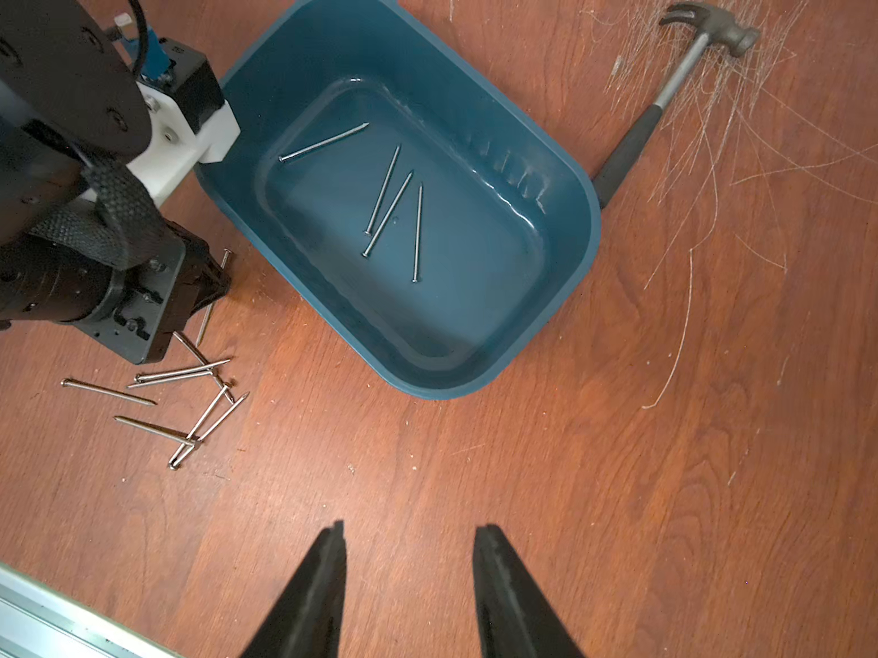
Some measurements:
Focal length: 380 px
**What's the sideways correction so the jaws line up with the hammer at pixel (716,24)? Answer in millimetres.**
Right: 217 mm.

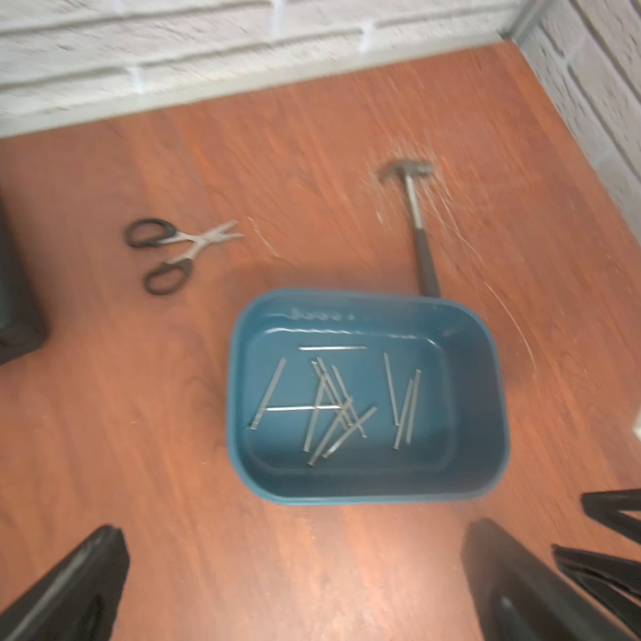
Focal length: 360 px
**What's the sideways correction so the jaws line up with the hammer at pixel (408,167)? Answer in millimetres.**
Right: 132 mm.

